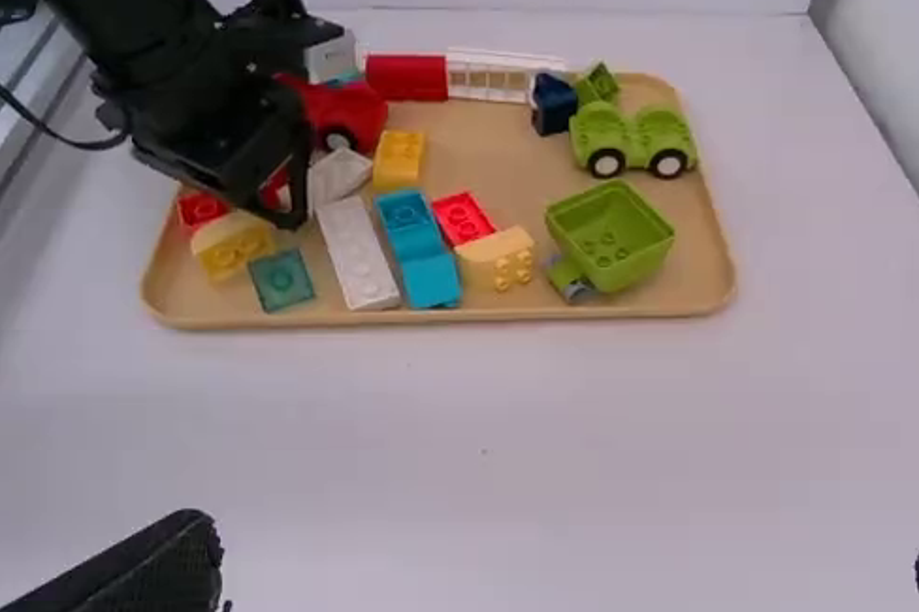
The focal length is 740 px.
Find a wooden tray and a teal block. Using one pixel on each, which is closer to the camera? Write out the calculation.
Wooden tray: pixel (710, 223), depth ≈ 54.2 cm
Teal block: pixel (281, 281), depth ≈ 46.3 cm
Compare the depths: 46.3 < 54.2
Closer to the camera: teal block
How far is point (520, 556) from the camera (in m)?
0.37
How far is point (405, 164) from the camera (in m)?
0.53
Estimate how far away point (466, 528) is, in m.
0.38
